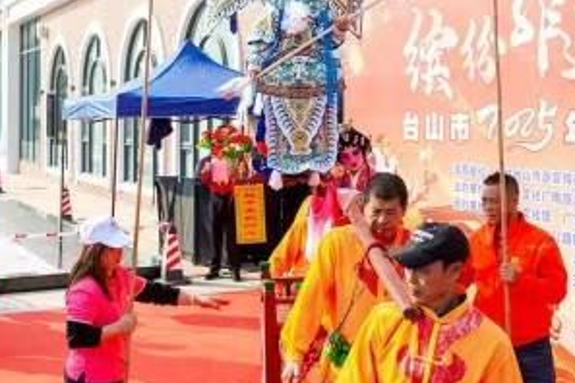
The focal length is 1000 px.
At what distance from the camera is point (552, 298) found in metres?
4.57

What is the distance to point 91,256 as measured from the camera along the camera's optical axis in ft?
13.1

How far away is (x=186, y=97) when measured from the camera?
1044 cm

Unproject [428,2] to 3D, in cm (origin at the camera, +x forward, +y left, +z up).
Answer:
(859, -120, 161)

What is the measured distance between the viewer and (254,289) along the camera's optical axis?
11.0 meters

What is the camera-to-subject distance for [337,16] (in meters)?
6.70

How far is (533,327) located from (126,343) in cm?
183

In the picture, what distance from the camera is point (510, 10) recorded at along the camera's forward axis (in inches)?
298

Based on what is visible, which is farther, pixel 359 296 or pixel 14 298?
pixel 14 298

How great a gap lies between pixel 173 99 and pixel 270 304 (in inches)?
224

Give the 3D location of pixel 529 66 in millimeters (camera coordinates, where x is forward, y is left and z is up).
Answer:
(7357, -1740, 906)

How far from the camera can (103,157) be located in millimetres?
21503

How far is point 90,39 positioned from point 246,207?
13640 mm

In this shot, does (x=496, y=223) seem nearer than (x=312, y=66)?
Yes

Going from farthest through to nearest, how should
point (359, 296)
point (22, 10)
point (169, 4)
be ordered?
point (22, 10) > point (169, 4) > point (359, 296)

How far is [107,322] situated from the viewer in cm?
399

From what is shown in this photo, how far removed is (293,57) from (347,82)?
3414mm

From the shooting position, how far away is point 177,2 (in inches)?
656

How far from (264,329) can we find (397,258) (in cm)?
229

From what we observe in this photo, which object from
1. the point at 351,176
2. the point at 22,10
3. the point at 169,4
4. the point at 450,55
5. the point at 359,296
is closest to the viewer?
the point at 359,296

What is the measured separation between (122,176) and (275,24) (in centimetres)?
1409

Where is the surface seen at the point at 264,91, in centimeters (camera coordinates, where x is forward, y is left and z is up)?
(654, 15, 65)

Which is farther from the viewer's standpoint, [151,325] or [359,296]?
[151,325]
